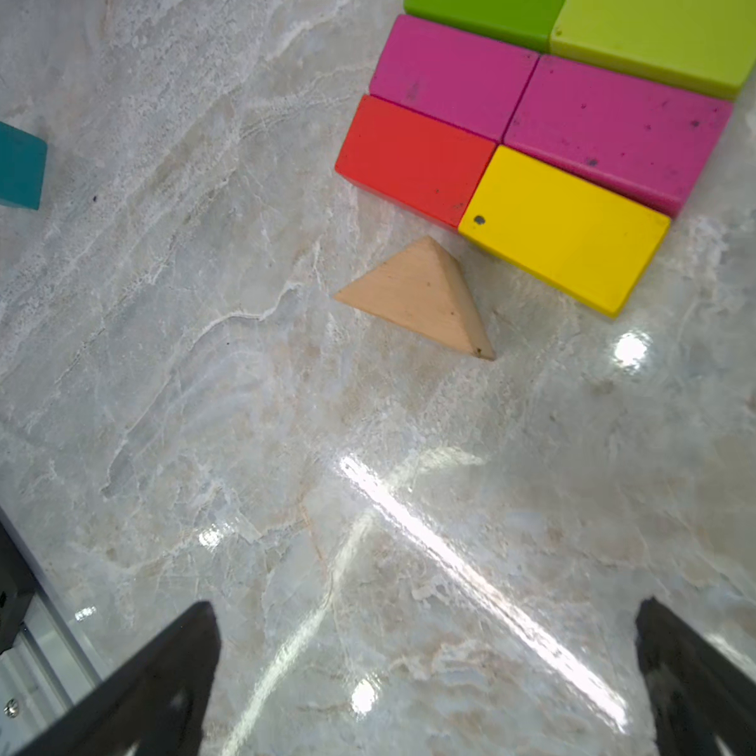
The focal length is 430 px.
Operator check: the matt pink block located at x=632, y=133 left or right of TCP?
right
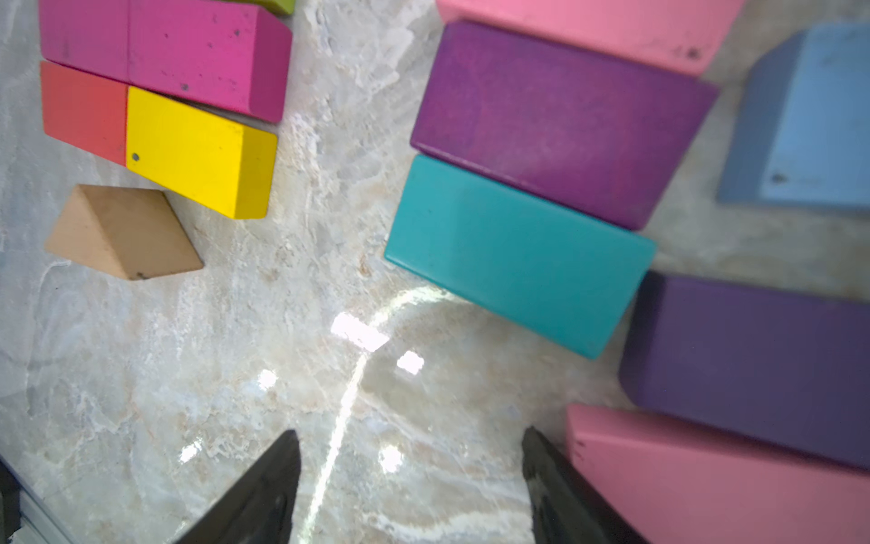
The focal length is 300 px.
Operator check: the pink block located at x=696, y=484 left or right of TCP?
right
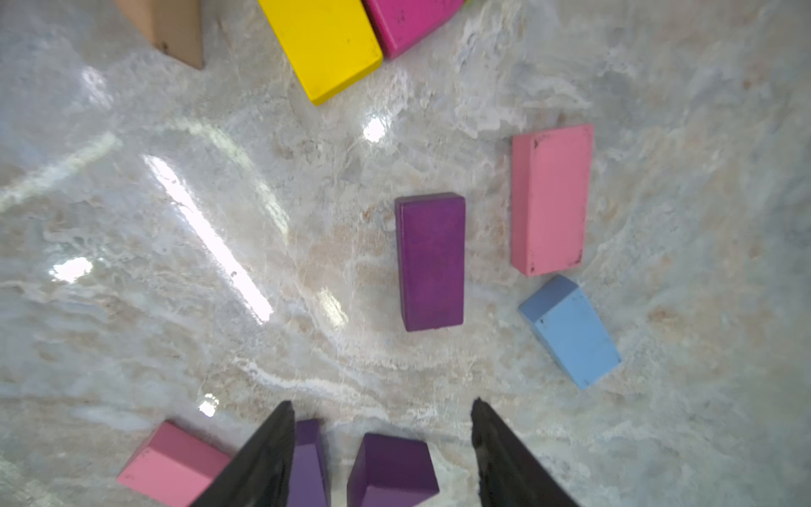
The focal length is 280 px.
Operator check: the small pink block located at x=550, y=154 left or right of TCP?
right
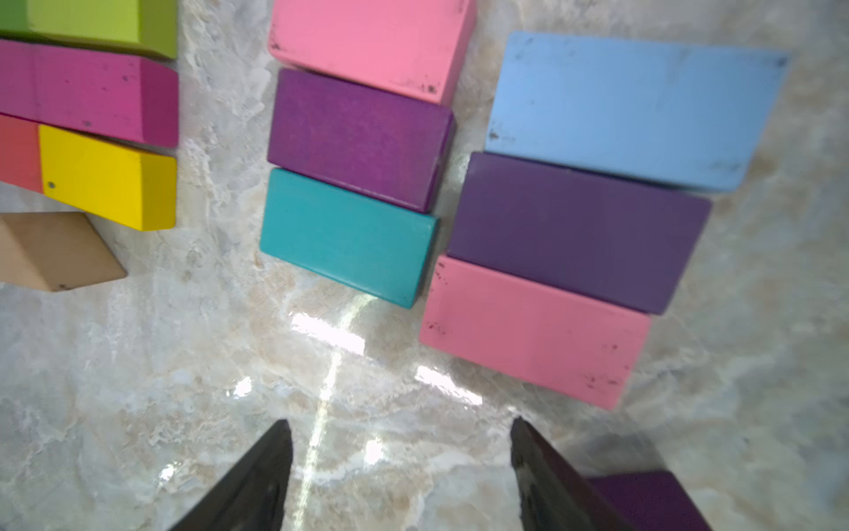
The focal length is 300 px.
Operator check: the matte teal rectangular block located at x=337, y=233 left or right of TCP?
left
